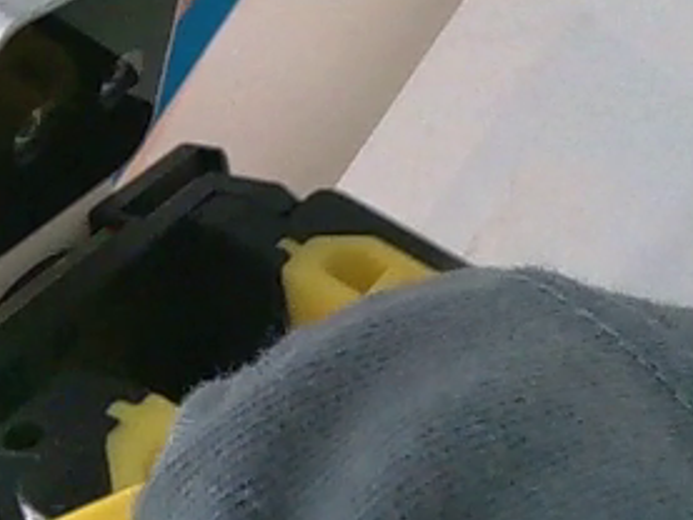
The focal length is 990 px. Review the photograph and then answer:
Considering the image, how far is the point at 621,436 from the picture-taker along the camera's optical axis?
2.98 inches

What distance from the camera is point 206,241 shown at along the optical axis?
17.7 cm

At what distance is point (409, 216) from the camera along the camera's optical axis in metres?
0.65

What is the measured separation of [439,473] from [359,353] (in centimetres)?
1.1

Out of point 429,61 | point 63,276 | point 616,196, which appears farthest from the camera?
point 429,61

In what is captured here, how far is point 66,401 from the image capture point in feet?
0.47

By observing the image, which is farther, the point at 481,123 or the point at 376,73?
the point at 376,73

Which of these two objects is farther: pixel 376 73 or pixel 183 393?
pixel 376 73

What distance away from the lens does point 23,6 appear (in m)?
0.12

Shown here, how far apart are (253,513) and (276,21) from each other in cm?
72.6

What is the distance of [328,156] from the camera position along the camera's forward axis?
2.665 feet

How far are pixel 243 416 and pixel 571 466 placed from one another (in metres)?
0.02

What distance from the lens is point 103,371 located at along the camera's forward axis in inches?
6.39

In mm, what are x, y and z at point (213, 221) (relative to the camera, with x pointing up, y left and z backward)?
(7, 24, -177)

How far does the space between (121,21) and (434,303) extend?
3.00 inches

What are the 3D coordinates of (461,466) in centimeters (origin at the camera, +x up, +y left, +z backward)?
(-1.4, -0.8, -7.0)

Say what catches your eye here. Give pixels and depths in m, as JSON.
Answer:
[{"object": "shirt", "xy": [609, 486], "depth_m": 0.073}]

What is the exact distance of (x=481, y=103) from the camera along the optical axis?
2.150ft
